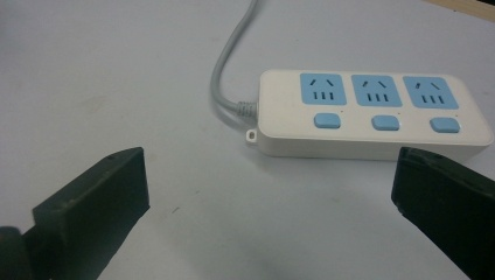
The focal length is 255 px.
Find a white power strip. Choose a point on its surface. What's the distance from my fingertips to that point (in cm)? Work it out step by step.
Where the fingertips would meet: pixel (267, 154), depth ~ 11.2 cm
White power strip: pixel (375, 113), depth ~ 18.8 cm
Forward = object depth - fingertip depth = 18.8 - 11.2 = 7.6 cm
Right of the fingertips ~ 8.7 cm
Down from the fingertips ~ -2.6 cm
Straight-line distance = sqrt(forward**2 + right**2 + down**2) = sqrt(7.6**2 + 8.7**2 + (-2.6)**2) = 11.8 cm
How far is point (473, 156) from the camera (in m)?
0.20
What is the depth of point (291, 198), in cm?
18.5
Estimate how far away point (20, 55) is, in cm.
28.1
